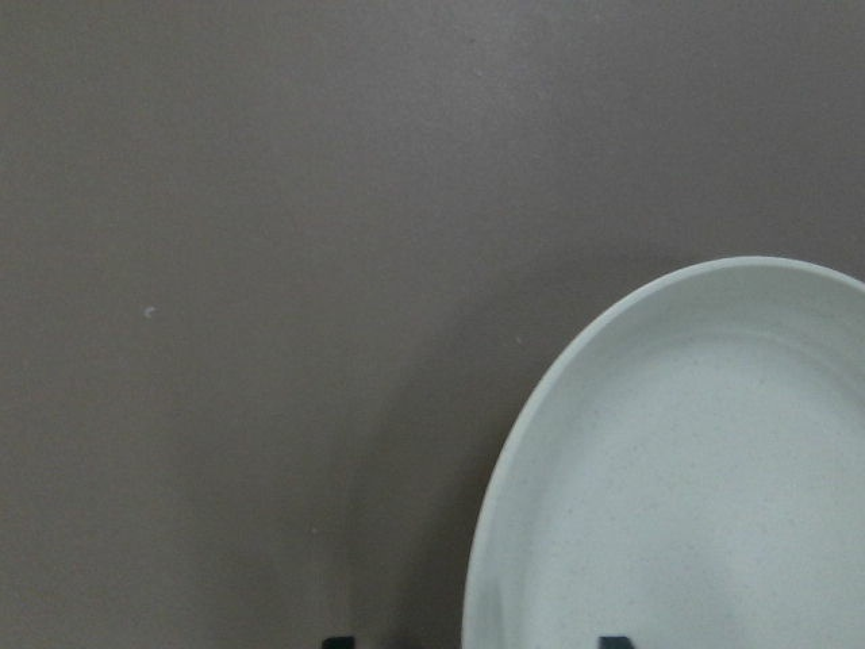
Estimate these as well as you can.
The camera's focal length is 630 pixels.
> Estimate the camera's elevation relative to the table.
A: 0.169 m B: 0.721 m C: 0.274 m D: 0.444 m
A
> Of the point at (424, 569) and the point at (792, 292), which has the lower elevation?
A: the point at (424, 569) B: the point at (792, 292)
A
